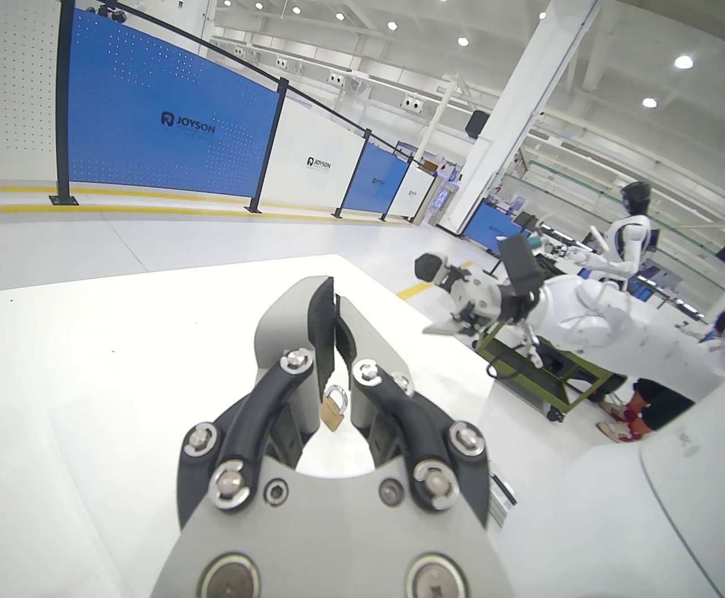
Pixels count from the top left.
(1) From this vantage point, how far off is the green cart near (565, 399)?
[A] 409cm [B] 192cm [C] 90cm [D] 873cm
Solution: B
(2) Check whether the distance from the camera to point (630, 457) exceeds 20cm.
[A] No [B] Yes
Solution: B
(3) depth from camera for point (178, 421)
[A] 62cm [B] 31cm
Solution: B
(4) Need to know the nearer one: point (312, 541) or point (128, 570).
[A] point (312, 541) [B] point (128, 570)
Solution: A
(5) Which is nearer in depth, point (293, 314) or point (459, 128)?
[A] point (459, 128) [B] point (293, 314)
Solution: B
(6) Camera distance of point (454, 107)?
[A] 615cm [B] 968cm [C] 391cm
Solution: A
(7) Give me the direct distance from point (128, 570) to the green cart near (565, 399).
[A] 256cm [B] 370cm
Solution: A
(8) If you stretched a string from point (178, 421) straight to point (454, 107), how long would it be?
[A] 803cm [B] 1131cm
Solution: A
